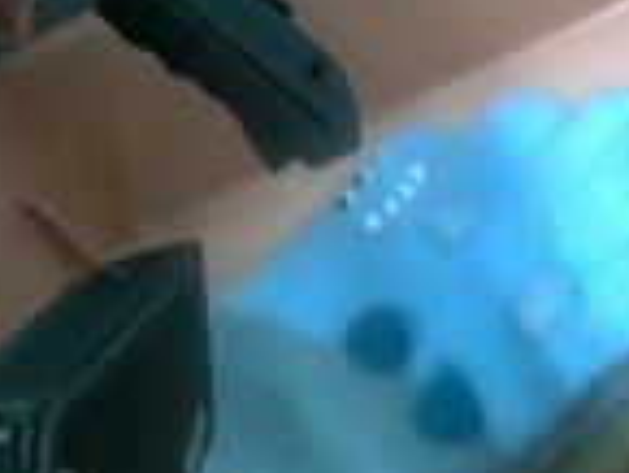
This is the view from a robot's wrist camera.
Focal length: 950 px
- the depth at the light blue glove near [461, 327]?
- roughly 6.9 inches
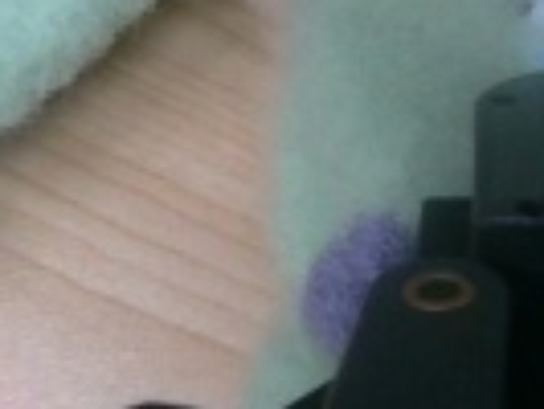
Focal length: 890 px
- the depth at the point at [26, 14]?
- roughly 4.6 inches
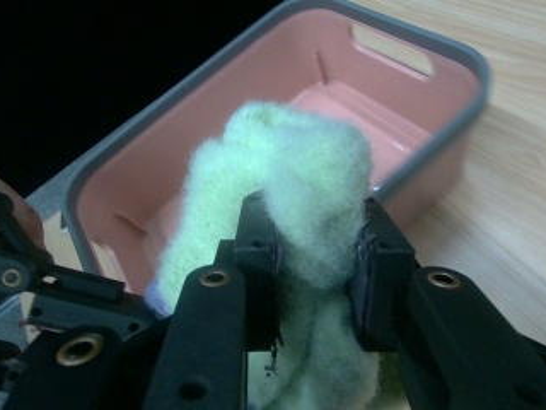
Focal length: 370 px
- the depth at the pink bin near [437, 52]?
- roughly 9.3 inches
